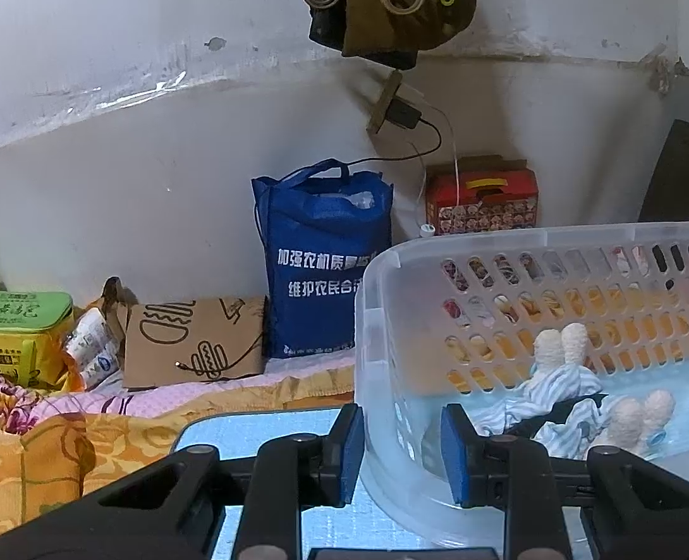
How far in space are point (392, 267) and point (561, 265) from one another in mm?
111

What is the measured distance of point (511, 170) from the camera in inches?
41.60

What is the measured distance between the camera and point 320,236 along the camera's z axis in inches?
34.27

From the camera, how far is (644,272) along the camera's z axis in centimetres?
27.0

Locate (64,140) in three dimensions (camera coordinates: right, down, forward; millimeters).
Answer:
(-581, -290, 811)

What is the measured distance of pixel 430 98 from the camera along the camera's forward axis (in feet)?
3.115

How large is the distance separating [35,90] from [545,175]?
3.924 feet

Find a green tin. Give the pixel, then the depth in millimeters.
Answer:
(15, 323), 792 millimeters

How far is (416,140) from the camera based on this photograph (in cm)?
96.7

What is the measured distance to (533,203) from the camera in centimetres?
105.1

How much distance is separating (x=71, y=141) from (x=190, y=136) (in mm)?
259

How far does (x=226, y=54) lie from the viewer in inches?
32.50

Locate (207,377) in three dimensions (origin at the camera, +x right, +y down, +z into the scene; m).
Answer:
(-0.282, 0.192, 0.913)

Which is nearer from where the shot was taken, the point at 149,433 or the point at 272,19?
the point at 149,433

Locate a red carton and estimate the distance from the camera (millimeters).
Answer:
(482,200), 1018 millimeters

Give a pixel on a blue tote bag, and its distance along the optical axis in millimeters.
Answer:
(318,260), 883 millimeters

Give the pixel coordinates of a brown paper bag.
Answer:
[191,337]

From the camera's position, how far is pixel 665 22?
36.88 inches

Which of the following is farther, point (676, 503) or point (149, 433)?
point (149, 433)

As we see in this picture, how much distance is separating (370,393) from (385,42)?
0.668m

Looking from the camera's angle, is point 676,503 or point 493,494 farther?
point 493,494
